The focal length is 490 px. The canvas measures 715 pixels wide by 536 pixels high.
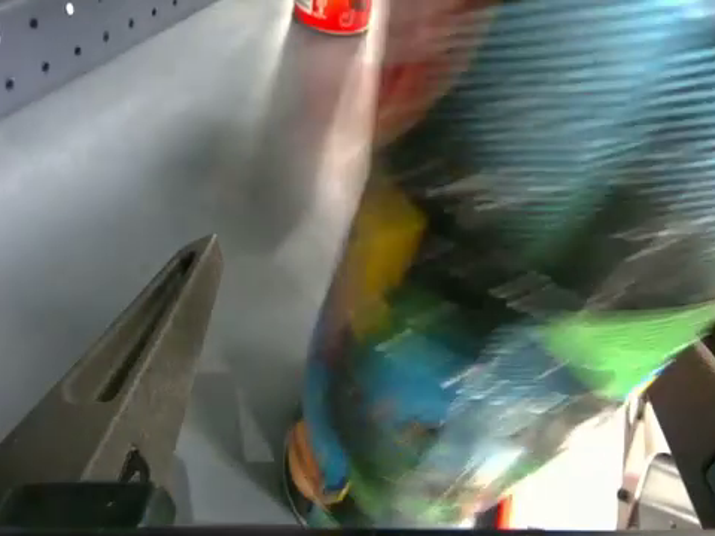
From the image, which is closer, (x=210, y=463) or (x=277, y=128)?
(x=210, y=463)

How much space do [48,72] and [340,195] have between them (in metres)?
0.19

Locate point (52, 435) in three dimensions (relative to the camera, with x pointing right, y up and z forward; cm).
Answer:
(-4.4, -2.4, 7.2)

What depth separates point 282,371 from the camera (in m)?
0.20

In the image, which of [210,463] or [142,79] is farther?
[142,79]

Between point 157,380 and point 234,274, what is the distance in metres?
0.15

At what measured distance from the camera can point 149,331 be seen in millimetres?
96

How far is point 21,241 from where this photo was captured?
23.2 centimetres

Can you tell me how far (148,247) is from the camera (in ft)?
0.79

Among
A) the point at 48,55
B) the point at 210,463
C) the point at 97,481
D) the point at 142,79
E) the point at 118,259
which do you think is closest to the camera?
the point at 97,481

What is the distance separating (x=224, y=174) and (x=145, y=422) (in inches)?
8.65

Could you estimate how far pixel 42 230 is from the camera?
23.8 centimetres

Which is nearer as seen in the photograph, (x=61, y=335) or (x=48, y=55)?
(x=61, y=335)

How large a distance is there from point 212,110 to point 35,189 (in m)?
0.12

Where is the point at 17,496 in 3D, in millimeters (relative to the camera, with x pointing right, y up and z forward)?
(-43, -29, 64)

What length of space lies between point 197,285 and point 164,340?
0.02 m

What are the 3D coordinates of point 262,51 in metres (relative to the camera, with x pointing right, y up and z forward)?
(-0.074, 0.171, 0.396)

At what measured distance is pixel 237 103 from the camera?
34.0cm

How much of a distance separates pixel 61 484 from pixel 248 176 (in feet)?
0.78

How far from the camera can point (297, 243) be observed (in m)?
0.25

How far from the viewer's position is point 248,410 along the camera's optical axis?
0.621ft

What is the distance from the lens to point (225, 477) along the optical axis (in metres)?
0.17

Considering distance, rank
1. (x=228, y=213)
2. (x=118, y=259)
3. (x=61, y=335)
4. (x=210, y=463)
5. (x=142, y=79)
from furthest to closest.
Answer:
(x=142, y=79), (x=228, y=213), (x=118, y=259), (x=61, y=335), (x=210, y=463)
